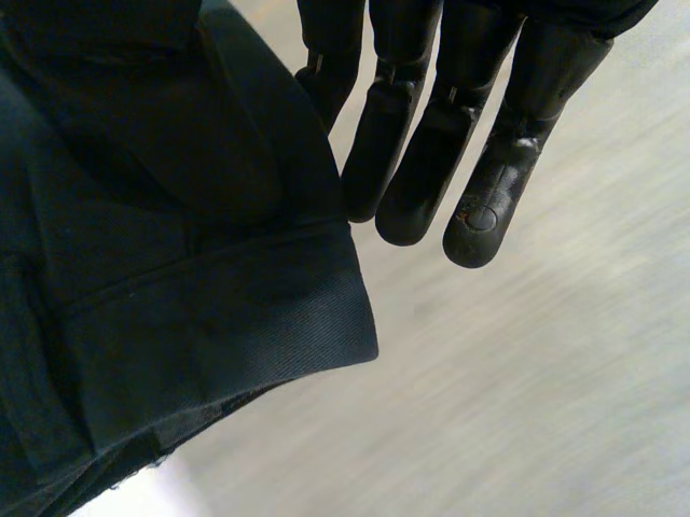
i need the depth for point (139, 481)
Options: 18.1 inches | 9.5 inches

18.1 inches

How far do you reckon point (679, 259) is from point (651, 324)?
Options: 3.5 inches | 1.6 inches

3.5 inches

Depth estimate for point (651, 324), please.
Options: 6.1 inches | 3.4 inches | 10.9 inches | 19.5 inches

19.5 inches

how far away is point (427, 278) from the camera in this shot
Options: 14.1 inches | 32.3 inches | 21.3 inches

21.3 inches

